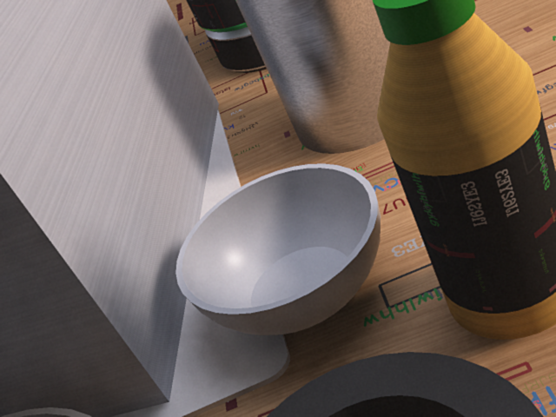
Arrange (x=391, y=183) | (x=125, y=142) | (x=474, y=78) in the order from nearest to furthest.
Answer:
(x=474, y=78) → (x=125, y=142) → (x=391, y=183)

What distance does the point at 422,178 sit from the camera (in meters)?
0.27

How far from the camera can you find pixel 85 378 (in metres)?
0.34

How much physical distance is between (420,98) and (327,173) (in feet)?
0.41

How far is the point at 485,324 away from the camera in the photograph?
0.31m

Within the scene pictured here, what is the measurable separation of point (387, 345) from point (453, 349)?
2.8 centimetres

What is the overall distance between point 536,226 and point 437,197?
37mm

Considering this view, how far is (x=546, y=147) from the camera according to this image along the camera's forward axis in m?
0.27

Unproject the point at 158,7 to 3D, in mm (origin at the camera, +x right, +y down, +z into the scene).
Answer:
(-74, -124, 492)

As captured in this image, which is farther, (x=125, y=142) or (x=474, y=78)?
(x=125, y=142)

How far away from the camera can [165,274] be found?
385 mm

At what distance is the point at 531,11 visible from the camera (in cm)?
49.3

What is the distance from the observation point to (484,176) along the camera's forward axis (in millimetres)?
261

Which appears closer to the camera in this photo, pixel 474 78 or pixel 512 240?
pixel 474 78

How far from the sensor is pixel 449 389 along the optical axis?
270 millimetres

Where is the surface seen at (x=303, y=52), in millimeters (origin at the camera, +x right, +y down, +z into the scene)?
(13, -81, 415)

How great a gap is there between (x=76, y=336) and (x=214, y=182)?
0.17 metres
